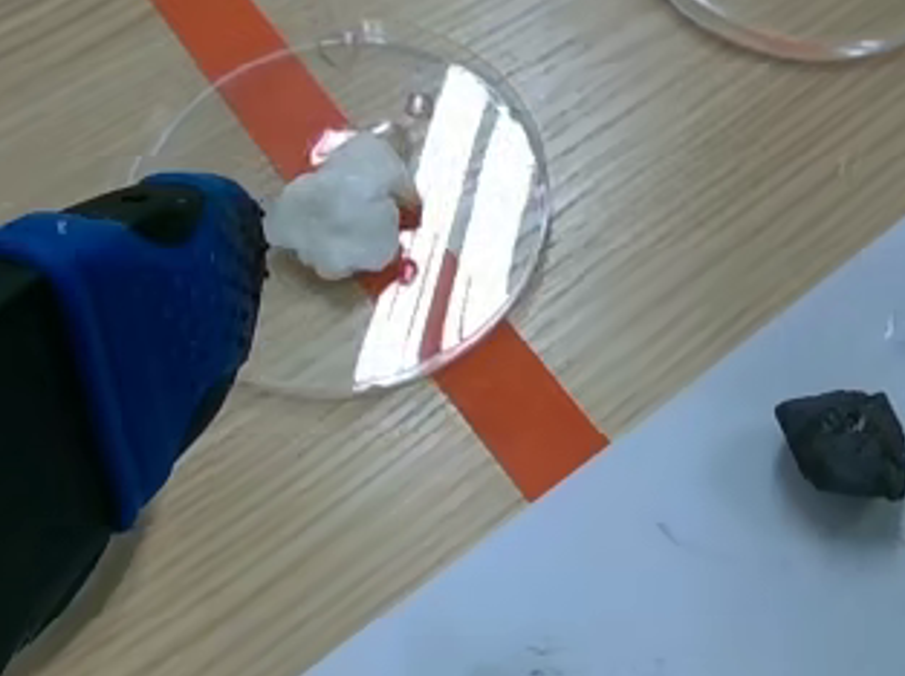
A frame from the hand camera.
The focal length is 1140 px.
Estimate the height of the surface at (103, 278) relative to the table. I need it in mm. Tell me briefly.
Relative to the table, the height of the surface at (103, 278) is 139mm.

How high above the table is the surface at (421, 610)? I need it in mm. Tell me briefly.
Relative to the table, the height of the surface at (421, 610) is 0mm.

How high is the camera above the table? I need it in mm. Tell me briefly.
The camera is 221mm above the table.

